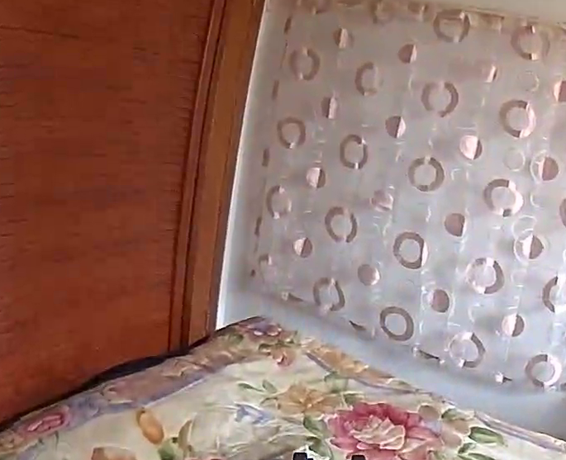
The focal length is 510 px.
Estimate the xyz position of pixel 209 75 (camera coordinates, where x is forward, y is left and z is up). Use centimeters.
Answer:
(133.6, 20.1, 42.6)

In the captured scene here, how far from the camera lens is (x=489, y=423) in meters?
1.182

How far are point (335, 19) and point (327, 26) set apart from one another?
0.048m

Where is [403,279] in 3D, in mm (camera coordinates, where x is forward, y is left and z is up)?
(2080, -502, -200)

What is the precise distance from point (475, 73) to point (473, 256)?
0.743m

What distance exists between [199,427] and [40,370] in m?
0.396

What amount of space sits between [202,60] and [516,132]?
1.207m

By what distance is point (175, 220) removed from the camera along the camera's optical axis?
1375 millimetres

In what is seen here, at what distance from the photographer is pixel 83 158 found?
1065mm

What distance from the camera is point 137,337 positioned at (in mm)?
1321

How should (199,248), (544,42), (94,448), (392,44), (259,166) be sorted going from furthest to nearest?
(259,166), (392,44), (544,42), (199,248), (94,448)

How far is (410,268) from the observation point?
2.060 meters

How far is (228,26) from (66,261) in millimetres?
761

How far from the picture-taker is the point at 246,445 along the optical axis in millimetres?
1013

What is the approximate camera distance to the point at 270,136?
234.4 cm

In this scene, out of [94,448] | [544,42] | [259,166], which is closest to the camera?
[94,448]

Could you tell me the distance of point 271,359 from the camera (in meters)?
1.367

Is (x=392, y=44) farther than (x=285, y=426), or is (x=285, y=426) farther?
(x=392, y=44)

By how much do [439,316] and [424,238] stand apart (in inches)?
13.04

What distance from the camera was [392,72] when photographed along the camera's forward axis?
203.7 cm

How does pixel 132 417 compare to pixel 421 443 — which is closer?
pixel 132 417

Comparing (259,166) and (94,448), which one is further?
(259,166)

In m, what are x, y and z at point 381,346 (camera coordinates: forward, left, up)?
(2.144, -0.428, -0.502)
